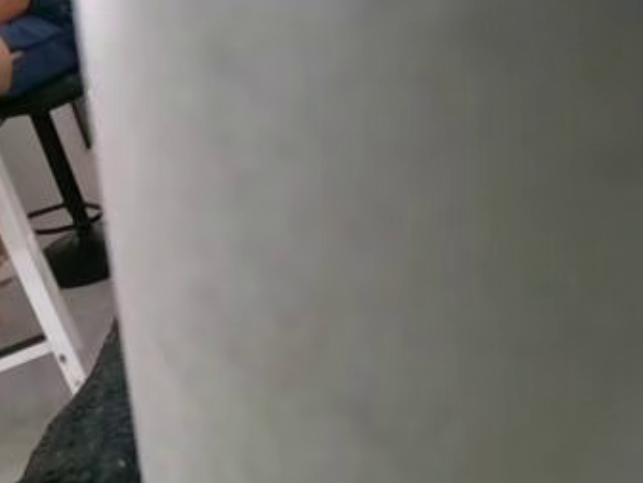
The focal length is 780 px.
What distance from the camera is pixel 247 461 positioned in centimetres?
6.1

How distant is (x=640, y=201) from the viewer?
53mm

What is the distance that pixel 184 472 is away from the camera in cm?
6.6

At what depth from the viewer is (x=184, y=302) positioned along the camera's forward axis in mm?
60

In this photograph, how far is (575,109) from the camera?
0.051 meters

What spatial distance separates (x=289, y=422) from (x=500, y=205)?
23mm

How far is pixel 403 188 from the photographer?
0.173 ft

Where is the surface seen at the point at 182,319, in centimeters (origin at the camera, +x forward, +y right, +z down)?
(6.0, -1.1, 0.6)

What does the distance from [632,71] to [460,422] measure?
28 millimetres

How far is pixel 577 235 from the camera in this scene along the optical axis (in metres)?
0.054

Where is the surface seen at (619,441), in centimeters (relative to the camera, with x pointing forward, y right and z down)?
(5.9, 2.2, 1.5)

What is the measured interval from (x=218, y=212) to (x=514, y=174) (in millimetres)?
22

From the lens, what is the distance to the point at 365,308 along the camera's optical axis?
0.055m

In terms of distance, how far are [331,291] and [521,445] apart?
0.062 feet

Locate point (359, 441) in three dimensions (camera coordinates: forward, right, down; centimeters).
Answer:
(5.9, 0.3, 1.5)

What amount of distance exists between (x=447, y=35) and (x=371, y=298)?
0.019 meters

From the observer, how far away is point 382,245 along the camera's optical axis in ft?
0.177
